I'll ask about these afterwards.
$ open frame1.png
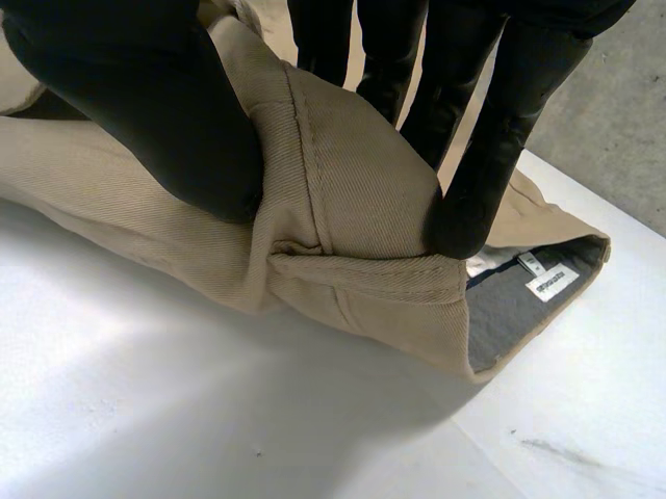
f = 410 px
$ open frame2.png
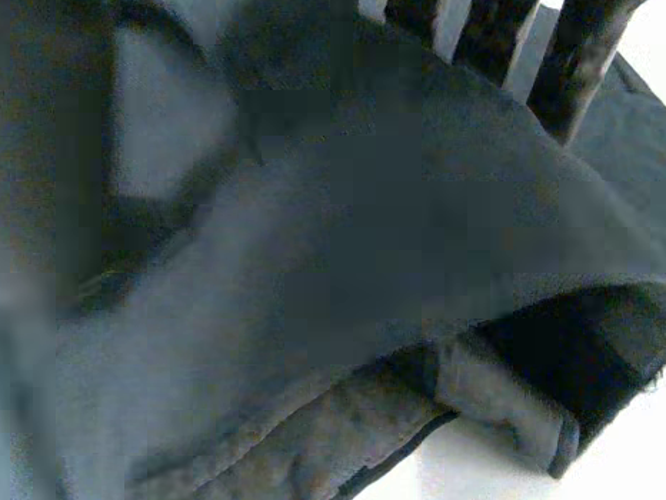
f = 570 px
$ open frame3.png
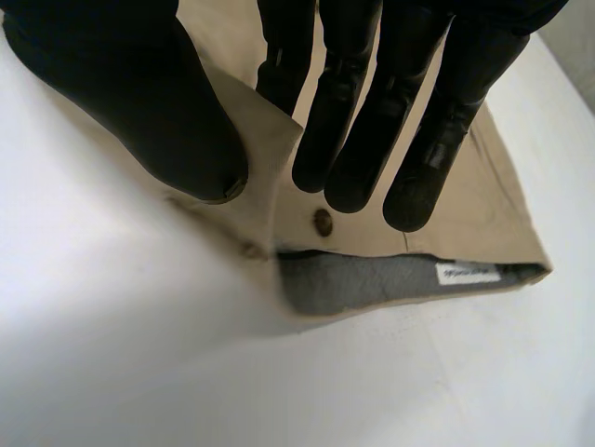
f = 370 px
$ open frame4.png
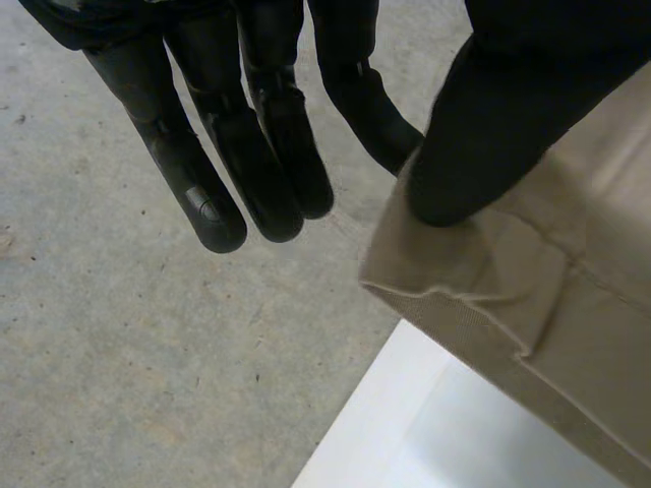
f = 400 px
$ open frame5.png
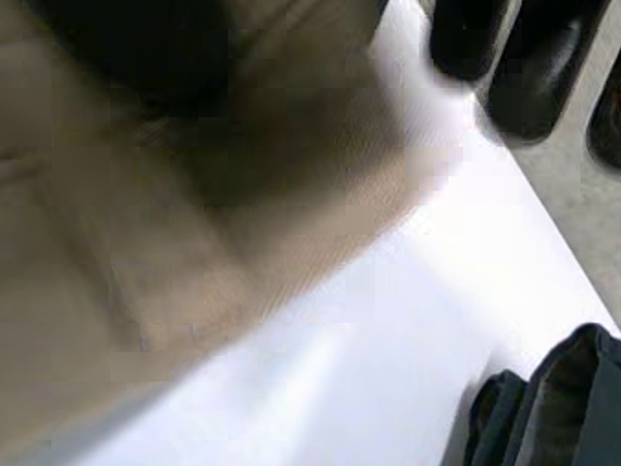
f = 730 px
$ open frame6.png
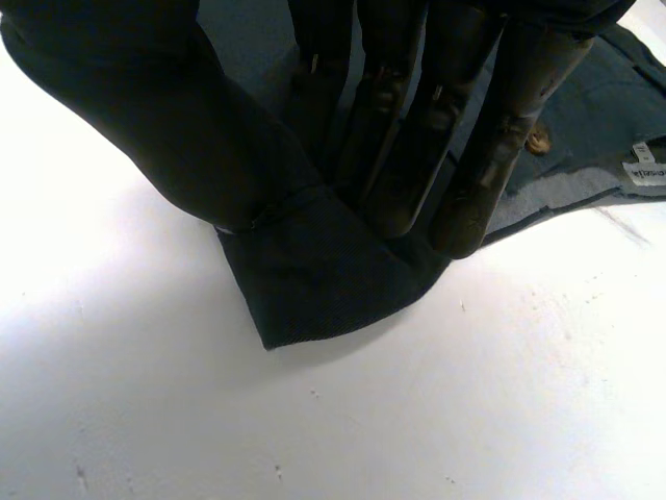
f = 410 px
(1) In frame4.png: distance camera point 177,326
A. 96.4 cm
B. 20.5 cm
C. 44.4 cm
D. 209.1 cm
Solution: C. 44.4 cm
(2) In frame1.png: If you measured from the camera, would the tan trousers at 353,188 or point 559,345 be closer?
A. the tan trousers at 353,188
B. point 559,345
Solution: A. the tan trousers at 353,188
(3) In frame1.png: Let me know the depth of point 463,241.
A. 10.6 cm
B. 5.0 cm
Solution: A. 10.6 cm
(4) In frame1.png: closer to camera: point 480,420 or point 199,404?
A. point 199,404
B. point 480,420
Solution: A. point 199,404
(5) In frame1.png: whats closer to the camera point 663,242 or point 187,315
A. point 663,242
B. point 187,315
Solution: B. point 187,315
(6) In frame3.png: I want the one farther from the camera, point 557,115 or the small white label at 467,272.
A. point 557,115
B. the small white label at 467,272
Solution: A. point 557,115
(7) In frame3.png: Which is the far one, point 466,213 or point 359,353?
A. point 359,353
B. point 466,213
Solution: B. point 466,213
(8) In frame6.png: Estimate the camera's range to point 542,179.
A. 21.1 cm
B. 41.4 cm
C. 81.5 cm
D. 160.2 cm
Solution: A. 21.1 cm
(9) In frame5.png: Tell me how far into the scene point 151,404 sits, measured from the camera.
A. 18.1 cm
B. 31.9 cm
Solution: A. 18.1 cm
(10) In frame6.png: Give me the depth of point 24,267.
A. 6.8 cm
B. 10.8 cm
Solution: B. 10.8 cm
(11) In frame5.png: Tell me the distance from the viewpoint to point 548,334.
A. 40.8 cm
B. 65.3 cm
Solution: A. 40.8 cm
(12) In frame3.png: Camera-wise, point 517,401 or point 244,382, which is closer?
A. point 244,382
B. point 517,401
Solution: A. point 244,382
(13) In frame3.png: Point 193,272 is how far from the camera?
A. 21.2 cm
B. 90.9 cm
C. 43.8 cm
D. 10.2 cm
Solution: A. 21.2 cm
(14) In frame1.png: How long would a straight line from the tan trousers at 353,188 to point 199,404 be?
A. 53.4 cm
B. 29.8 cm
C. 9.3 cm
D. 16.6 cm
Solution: C. 9.3 cm
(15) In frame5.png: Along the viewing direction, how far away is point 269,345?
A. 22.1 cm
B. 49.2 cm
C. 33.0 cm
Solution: A. 22.1 cm
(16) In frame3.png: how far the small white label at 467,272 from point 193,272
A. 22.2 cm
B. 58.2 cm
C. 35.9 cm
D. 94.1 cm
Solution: A. 22.2 cm
